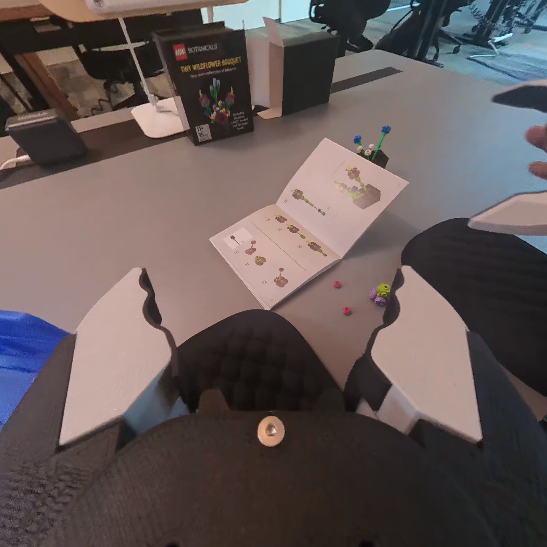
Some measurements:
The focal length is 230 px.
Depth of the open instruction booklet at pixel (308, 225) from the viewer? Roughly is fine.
28 cm
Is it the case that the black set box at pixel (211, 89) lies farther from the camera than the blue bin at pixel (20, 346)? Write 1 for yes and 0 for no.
1
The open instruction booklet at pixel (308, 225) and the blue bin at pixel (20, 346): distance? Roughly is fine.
26 cm
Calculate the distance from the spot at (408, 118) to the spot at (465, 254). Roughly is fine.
35 cm
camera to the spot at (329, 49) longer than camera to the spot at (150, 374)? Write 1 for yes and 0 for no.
1
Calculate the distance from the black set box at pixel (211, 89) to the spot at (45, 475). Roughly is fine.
44 cm
